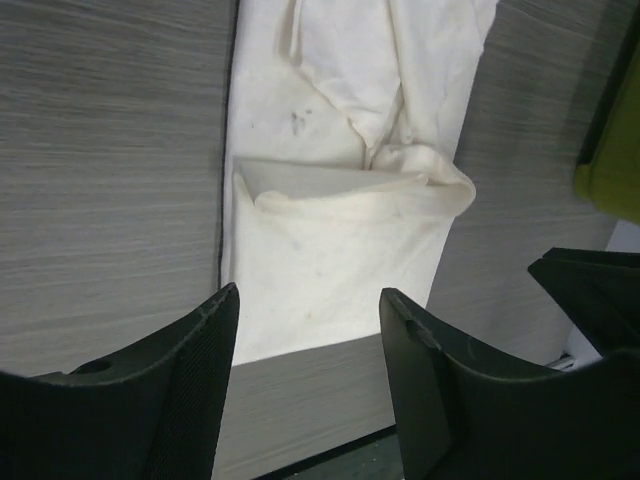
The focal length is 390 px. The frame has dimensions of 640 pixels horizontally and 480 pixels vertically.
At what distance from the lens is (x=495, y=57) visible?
1.229 feet

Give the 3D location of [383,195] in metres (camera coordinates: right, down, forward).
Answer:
(0.056, -0.042, 0.354)

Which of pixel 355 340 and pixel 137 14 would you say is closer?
pixel 137 14

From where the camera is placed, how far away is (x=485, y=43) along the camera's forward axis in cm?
36.2

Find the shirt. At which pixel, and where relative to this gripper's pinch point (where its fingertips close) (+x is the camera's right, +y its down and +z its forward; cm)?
[330,271], offset (1.2, 0.9, 21.5)

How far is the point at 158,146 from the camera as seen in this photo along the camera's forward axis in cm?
25.6

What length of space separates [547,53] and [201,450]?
48.2cm

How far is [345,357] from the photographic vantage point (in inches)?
16.82

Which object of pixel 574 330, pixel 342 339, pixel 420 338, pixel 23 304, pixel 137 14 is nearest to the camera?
pixel 420 338

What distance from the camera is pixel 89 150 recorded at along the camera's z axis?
23.7 centimetres

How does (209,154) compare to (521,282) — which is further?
(521,282)

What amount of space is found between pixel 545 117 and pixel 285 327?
375 millimetres

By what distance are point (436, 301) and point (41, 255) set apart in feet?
1.291

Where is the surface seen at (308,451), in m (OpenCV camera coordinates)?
(-0.015, 0.245, 0.457)

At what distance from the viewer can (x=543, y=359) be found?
70.3 centimetres

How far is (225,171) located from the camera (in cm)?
28.3

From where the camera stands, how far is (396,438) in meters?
0.544

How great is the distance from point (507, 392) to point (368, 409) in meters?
0.474
